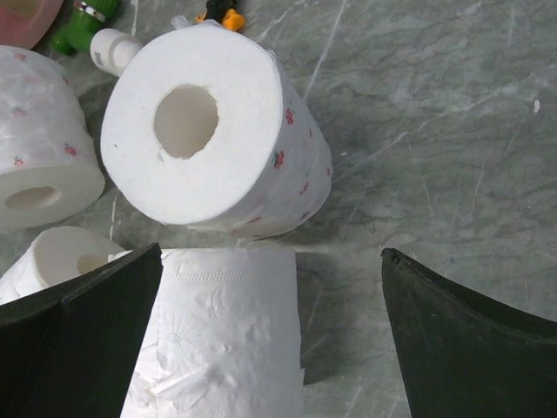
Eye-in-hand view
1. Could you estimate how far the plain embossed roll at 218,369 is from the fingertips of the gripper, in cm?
approx. 7.8 centimetres
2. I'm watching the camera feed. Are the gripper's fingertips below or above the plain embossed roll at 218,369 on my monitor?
above
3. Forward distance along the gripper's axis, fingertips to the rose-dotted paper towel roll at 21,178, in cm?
approx. 11.2 centimetres
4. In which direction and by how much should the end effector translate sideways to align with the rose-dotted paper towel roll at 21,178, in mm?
left: 188 millimetres
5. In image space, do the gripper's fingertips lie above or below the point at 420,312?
above
